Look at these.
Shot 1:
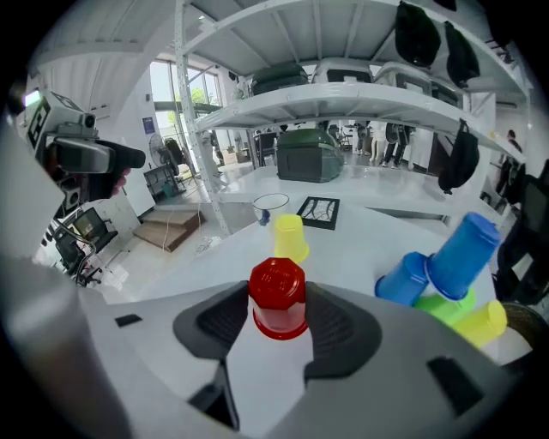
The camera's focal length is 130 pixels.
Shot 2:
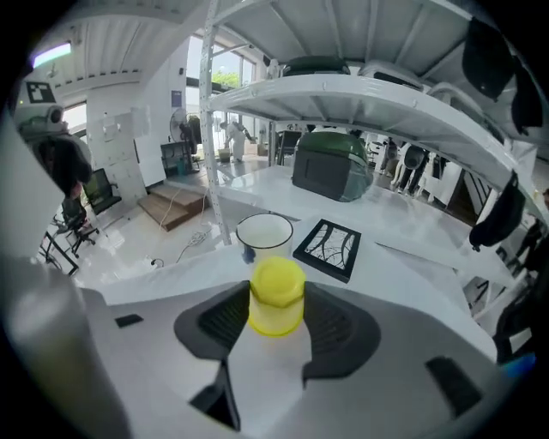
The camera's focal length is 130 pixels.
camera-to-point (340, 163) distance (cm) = 40.4
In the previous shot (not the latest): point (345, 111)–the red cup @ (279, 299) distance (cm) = 98.0
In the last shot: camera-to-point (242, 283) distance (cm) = 9.6
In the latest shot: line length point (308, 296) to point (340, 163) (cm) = 44.9
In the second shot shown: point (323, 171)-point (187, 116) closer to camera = point (323, 171)
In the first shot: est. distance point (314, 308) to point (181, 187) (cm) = 401.2
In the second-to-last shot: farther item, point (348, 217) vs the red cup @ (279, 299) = point (348, 217)
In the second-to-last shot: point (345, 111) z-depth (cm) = 60.0
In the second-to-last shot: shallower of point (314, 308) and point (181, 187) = point (314, 308)
